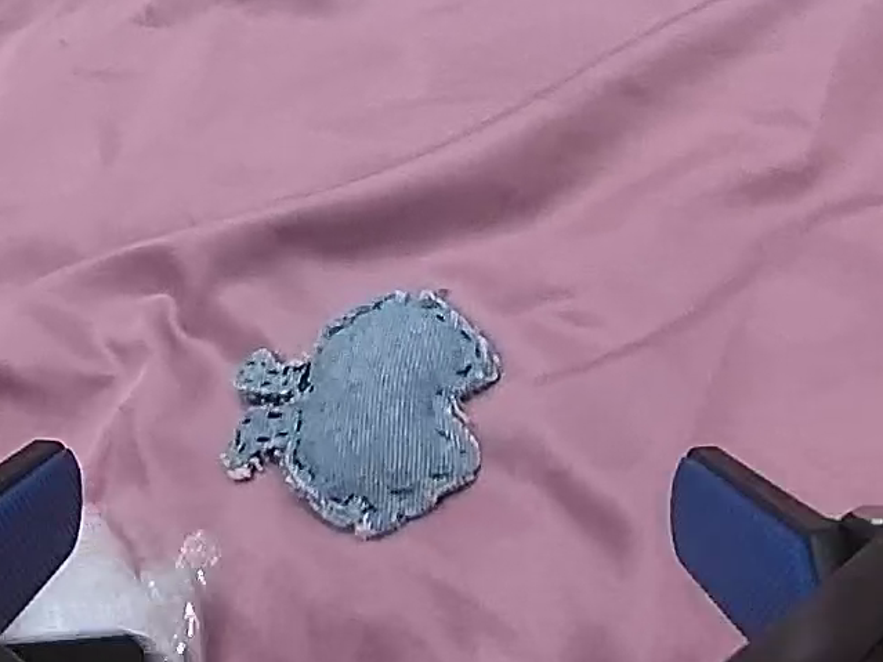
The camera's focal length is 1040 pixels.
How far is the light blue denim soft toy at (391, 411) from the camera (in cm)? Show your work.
Real span ~ 7.3 cm
Edges: (238, 479), (497, 365)
Span in pixels = sqrt((497 - 238)**2 + (479 - 365)**2) = 283 px
Depth = focal length * real span / span in pixels = 1040 * 7.3 / 283 = 26.8 cm
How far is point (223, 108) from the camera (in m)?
0.34
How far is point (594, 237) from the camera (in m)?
0.27
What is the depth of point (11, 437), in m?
0.29
